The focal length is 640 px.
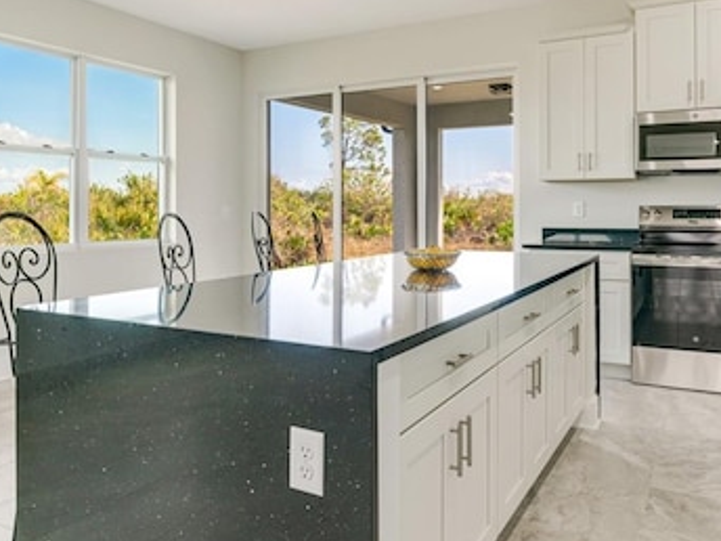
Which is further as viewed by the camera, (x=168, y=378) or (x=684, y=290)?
(x=684, y=290)

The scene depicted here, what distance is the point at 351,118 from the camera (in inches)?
235

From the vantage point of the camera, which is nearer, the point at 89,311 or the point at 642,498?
the point at 89,311

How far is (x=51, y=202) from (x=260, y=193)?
7.05 feet

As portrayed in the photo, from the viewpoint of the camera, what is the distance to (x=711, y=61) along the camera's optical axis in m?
3.99

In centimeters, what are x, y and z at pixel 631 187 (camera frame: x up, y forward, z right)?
(62, 462, 199)

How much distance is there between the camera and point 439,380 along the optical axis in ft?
4.98

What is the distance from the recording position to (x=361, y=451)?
124cm

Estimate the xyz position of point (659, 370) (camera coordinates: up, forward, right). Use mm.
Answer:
(-618, 4130, 1898)

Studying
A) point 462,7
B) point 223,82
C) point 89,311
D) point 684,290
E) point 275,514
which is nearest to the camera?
point 275,514

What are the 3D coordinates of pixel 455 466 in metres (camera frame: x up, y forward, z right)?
(-0.48, 1.64, 0.24)

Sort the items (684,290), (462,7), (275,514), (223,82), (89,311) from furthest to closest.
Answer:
(223,82) → (462,7) → (684,290) → (89,311) → (275,514)

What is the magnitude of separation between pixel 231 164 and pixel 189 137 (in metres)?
0.61

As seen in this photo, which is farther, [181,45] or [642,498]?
[181,45]

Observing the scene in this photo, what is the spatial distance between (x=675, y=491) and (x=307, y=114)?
4658 millimetres

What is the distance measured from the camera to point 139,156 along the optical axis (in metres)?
5.47

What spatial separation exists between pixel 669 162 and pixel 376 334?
3611 mm

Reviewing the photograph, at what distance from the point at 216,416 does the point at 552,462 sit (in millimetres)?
2011

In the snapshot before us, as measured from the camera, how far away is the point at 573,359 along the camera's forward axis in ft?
9.69

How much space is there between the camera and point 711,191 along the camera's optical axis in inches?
172

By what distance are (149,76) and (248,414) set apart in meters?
4.92

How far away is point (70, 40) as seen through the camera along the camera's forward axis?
15.5 ft

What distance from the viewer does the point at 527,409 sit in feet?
7.38
